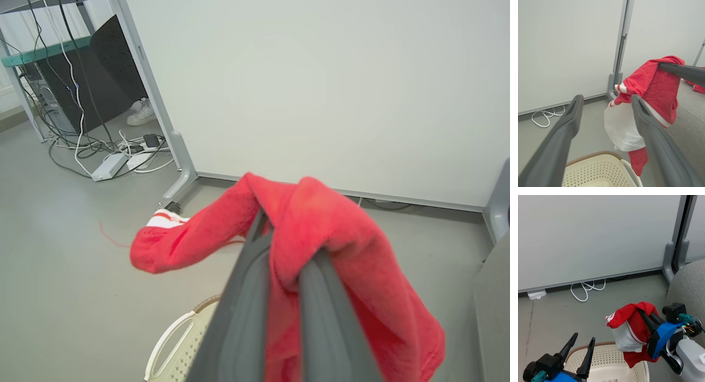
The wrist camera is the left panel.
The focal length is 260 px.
What's the distance from my viewpoint to pixel column 10, row 244?
A. 988 mm B. 1793 mm
A
How far from the camera would you say pixel column 490, row 358 is?
A. 64 mm B. 311 mm C. 183 mm D. 108 mm
B
When you look at this photo, can you tell me which of the two, pixel column 259, row 17 or pixel column 86, row 148, is positioned farther away from the camera that took it?
A. pixel column 259, row 17 B. pixel column 86, row 148
B
As seen in the photo, which lies farther from the camera: pixel column 241, row 47 or pixel column 72, row 170?
A. pixel column 241, row 47 B. pixel column 72, row 170
B
